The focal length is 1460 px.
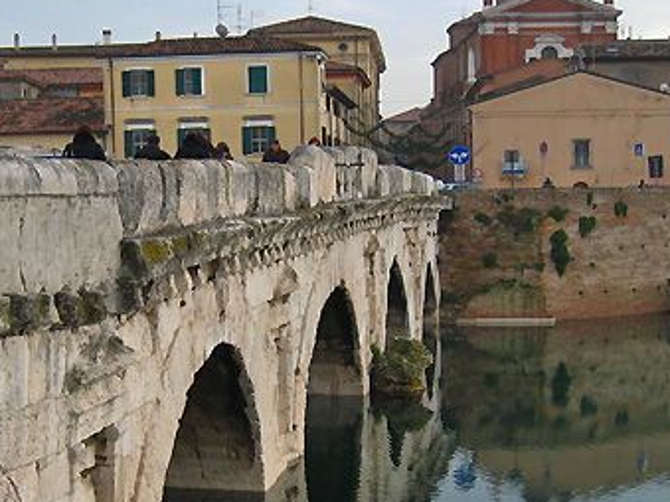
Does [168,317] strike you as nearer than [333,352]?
Yes

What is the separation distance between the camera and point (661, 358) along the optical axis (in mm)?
33605

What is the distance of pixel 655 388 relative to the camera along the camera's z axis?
30347 millimetres

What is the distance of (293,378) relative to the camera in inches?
675

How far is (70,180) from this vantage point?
27.7 ft

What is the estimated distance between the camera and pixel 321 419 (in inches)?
934

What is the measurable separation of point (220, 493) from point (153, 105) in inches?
980

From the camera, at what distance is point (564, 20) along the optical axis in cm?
6157

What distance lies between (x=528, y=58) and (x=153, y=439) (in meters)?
52.8

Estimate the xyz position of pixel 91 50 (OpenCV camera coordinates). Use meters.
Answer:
(-9.32, -7.70, 55.58)

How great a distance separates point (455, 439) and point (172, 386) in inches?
569

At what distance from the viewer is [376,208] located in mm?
23220

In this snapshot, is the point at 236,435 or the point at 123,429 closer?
the point at 123,429

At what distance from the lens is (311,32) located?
63027 millimetres

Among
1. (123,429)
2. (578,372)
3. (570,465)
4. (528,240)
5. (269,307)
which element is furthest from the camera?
(528,240)

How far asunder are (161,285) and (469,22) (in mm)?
60233

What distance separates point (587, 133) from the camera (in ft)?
154

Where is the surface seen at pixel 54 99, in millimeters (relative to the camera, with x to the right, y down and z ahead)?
(-8206, -4426, 42352)

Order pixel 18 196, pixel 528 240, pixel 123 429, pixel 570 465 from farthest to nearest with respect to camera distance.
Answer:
pixel 528 240
pixel 570 465
pixel 123 429
pixel 18 196

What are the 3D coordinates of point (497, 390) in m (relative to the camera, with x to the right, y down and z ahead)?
(3.24, 2.79, 29.55)

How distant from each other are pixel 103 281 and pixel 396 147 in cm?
4993

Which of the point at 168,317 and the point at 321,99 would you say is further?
the point at 321,99

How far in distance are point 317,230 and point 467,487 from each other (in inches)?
248
